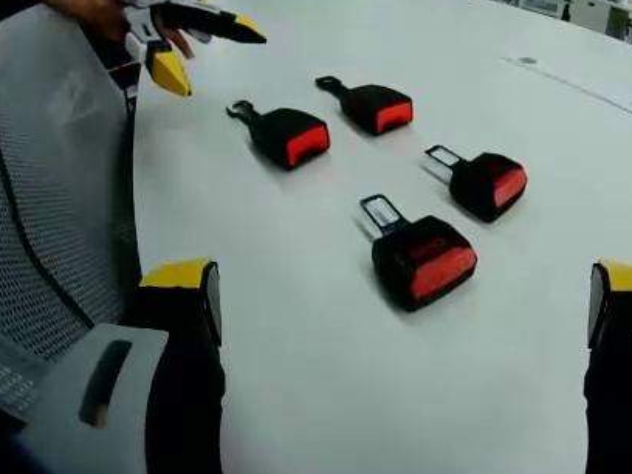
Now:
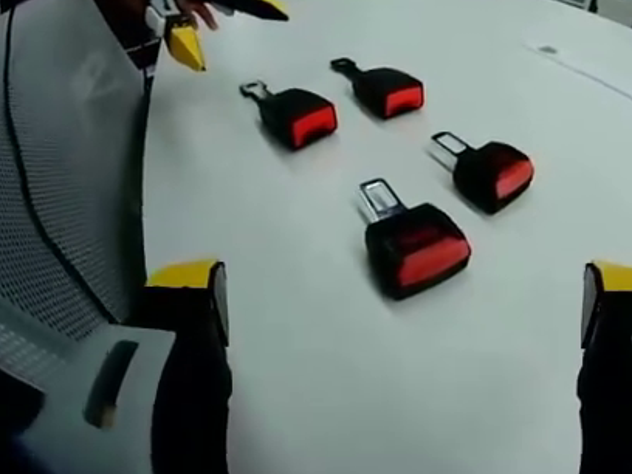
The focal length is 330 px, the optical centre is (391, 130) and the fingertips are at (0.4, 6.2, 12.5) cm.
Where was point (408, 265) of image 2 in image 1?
[420, 277]
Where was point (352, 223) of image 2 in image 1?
[355, 240]
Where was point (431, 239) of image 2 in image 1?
[439, 250]
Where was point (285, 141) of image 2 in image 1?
[278, 161]
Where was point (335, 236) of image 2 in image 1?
[338, 253]
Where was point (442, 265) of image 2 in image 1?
[451, 275]
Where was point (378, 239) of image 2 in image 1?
[387, 254]
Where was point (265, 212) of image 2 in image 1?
[264, 233]
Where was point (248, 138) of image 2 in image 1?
[239, 159]
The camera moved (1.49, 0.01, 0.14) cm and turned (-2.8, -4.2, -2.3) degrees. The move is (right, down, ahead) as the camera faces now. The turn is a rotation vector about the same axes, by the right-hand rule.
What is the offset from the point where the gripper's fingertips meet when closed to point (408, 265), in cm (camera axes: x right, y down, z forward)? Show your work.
In image 1: (420, 277)
Lens distortion: small
With the camera's turn undone = (420, 277) rotated by (2.8, 4.2, 2.3) degrees = (438, 261)
Shift in x = 438 − 408 = 30 px
Pixels from centre = 438 − 391 = 47 px
Depth = (focal length × move right − pixels from centre × move ahead) ÷ shift = (330 × 1.49 − 47 × 0.14) ÷ 30 = (491.7 − 6.58) ÷ 30 = 485.12 ÷ 30 = 16.2 cm
Right of the camera ≈ 0.9 cm
Down from the camera ≈ 7.0 cm
Offset = (right, down, depth) − fingertips = (0.9, 7.0, 16.2) − (0.4, 6.2, 12.5) = (0.5, 0.8, 3.7) cm
Would closing now pinch that exact spot? no
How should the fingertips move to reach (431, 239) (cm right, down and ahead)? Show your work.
In image 1: (439, 250)
Lens distortion: small
With the camera's turn undone = (439, 250) rotated by (2.8, 4.2, 2.3) degrees = (458, 236)
Shift in x = 458 − 431 = 27 px
Pixels from centre = 458 − 391 = 67 px
Depth = (focal length × move right − pixels from centre × move ahead) ÷ shift = (330 × 1.49 − 67 × 0.14) ÷ 27 = (491.7 − 9.38) ÷ 27 = 482.32 ÷ 27 = 17.9 cm
Right of the camera ≈ 2.3 cm
Down from the camera ≈ 6.2 cm
Offset = (right, down, depth) − fingertips = (2.3, 6.2, 17.9) − (0.4, 6.2, 12.5) = (1.9, 0.0, 5.4) cm
Would closing now pinch that exact spot? no
